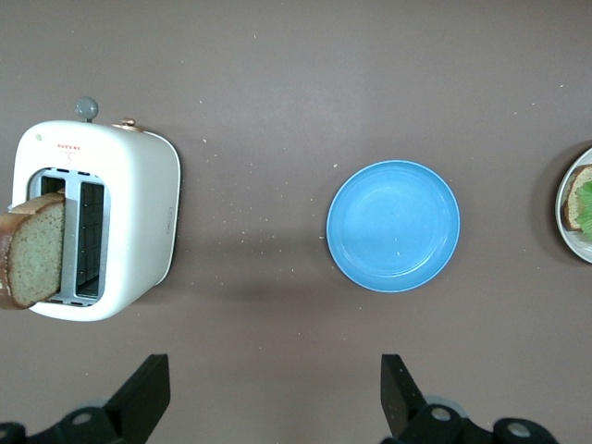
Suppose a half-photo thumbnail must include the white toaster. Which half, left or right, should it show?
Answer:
left
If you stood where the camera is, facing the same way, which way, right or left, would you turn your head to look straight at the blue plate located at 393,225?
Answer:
right
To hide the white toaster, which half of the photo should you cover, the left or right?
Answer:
left
